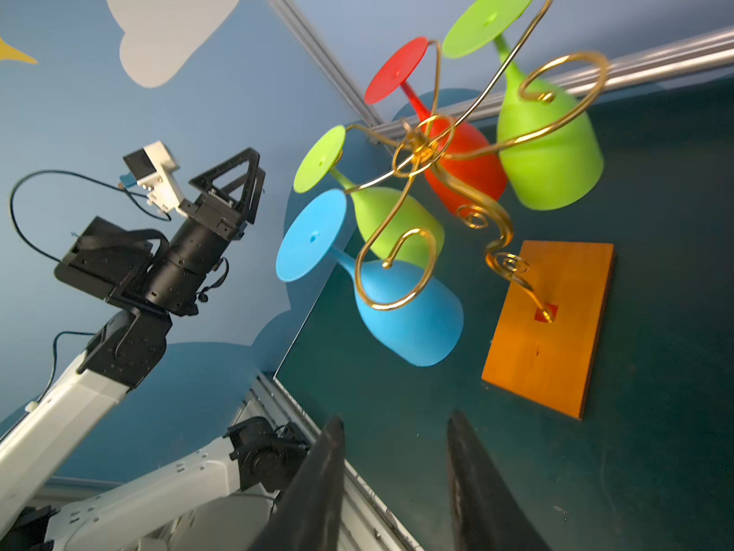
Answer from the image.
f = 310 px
How far does the spot at (435,305) sit from the spot at (635,297) (centimeters)?
Answer:
27.9 cm
What's the depth of the spot at (191,389) in this frame (centimeters)?
Answer:
76.9 cm
Depth order question: does the spot at (638,151) come after the spot at (635,297) going away from the camera? (yes/no)
Answer:
yes
From where this photo was taken, how far away is the spot at (189,508) (centimeters)?
Answer:
47.3 cm
What is the depth value of the spot at (89,228) (centimeters)?
Answer:
34.5 cm
Answer this for the image: the spot at (627,420) closer to the camera than the spot at (435,305)? (yes/no)
Answer:
no
